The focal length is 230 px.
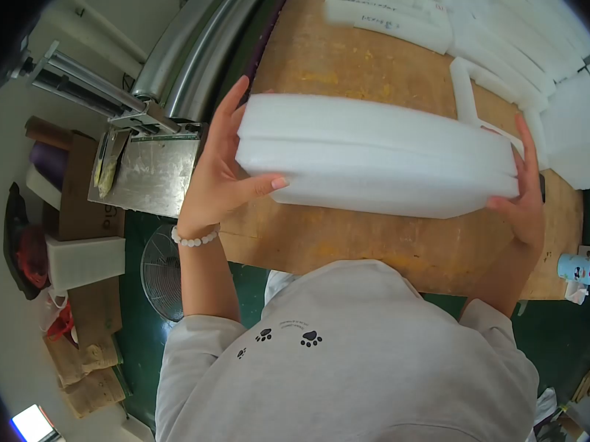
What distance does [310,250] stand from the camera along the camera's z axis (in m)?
0.38

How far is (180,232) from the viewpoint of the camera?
23.2cm

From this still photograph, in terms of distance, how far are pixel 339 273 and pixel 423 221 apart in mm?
182

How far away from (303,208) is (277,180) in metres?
0.18

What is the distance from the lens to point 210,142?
0.20m

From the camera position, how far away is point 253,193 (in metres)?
0.21

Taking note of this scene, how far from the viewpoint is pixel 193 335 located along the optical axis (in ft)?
0.81

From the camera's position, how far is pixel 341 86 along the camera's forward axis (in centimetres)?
38.1

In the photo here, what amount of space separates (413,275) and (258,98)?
1.220ft

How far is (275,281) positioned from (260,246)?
0.410 feet

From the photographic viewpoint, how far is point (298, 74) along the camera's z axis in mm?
390

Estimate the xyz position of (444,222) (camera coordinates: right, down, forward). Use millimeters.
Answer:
(275, -1, 352)

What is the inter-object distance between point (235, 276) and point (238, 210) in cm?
76.4

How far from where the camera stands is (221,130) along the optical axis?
0.658 feet

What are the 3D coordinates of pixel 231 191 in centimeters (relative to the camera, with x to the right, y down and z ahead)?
(-6.1, -2.9, 21.0)

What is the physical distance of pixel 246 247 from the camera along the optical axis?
1.287ft

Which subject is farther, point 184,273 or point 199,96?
point 199,96

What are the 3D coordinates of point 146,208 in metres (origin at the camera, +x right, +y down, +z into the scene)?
(-0.243, -0.025, 0.311)

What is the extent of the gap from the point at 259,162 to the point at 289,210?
0.19 metres
